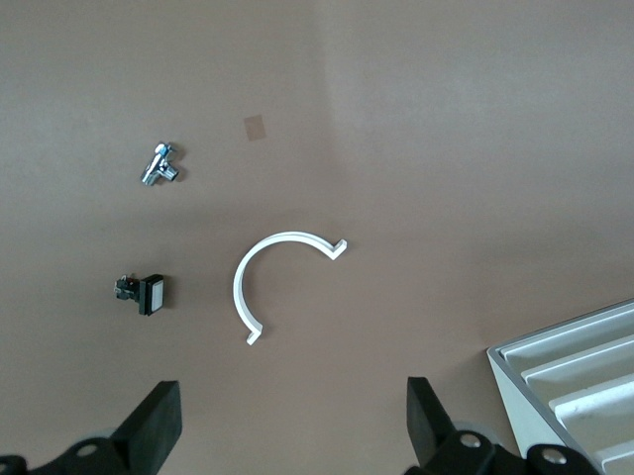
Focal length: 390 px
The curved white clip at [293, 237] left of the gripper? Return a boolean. True
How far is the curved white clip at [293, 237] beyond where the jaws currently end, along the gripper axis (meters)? Around 0.358 meters forward.
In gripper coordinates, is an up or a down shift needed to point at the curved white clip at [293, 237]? Go up.
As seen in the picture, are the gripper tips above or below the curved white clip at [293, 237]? The gripper tips appear below the curved white clip at [293, 237] in the picture.
